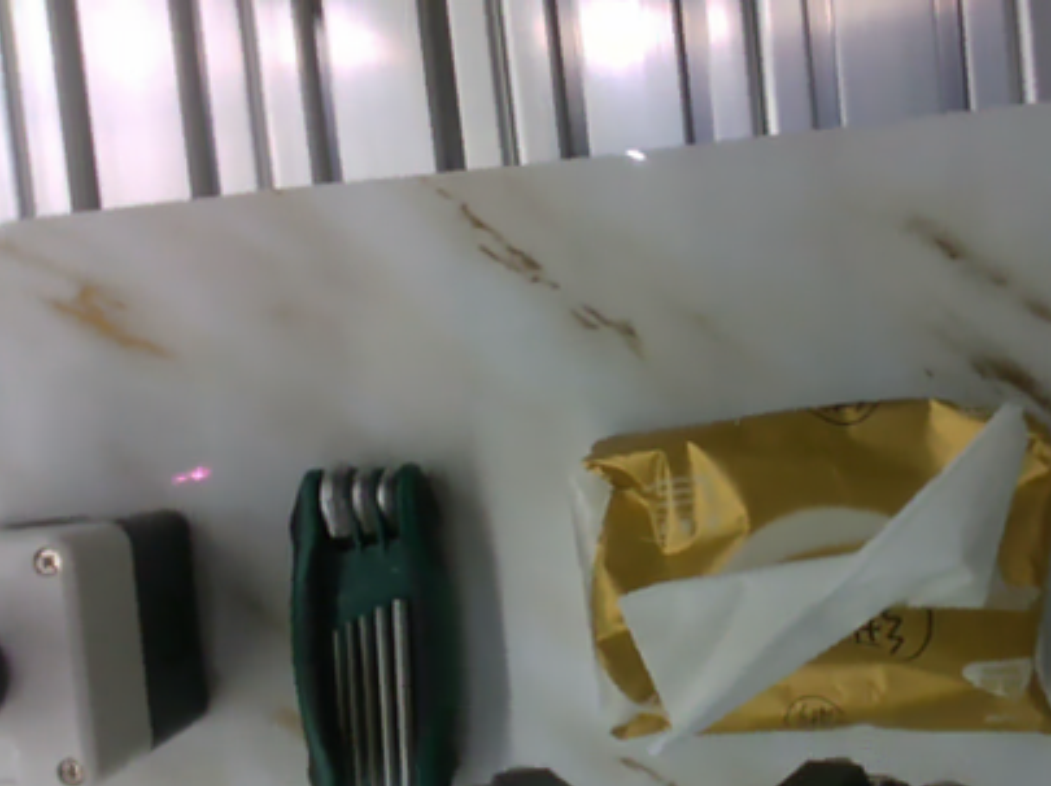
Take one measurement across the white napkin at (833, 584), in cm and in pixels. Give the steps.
Actual span ≈ 10.1 cm
Endpoints: (651, 676), (1011, 496)
Span in the image = √((1011 − 651)² + (676 − 496)²) = 402 px
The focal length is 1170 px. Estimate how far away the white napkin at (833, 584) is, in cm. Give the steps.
Depth = focal length × actual span ÷ span in the image = 1170 × 10.1 ÷ 402 = 29.4 cm
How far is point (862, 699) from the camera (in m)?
0.330
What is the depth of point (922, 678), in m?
0.316
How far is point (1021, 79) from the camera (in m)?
0.361
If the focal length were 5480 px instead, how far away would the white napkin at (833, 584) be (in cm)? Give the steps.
Depth = focal length × actual span ÷ span in the image = 5480 × 10.1 ÷ 402 = 137.7 cm
